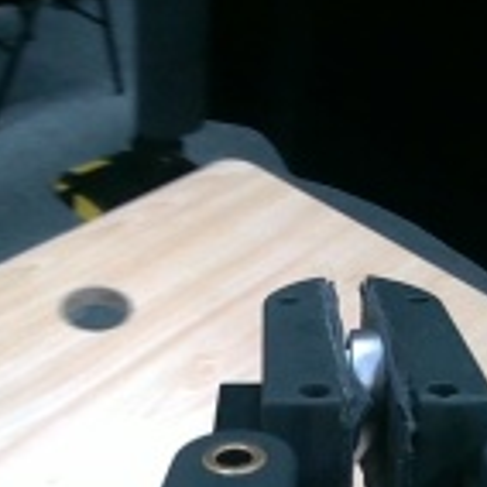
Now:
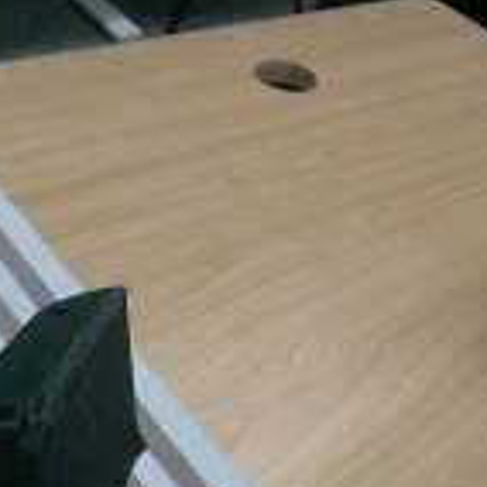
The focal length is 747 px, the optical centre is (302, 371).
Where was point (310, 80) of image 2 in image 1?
[122, 308]
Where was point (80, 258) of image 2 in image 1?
out of view
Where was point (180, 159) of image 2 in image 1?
out of view
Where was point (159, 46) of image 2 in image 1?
out of view
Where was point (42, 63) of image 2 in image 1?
out of view
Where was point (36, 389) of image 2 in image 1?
on the gripper
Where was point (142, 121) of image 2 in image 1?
out of view
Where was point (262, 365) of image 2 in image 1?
out of view
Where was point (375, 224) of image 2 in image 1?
out of view
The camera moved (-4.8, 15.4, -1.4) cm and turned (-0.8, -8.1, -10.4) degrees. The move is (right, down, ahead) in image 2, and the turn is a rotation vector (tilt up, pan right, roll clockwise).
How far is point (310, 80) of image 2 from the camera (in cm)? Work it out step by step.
Match in image 1: (122, 308)
Lens distortion: small
With the camera's turn undone = (122, 308) rotated by (0.8, 8.1, 10.4) degrees = (245, 278)
Disparity in y = 278 − 80 = 198 px
Pixels from centre = 278 − 371 = -93 px
Depth = (focal length × move down − pixels from centre × move ahead) ÷ disparity = (747 × 15.4 − (-93) × (-1.4)) ÷ 198 = (11503.8 − 130.2) ÷ 198 = 11373.6 ÷ 198 = 57.4 cm
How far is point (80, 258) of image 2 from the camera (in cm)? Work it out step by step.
Match in image 1: out of view, so can't triangulate
Estimated depth ≈ 39.7 cm
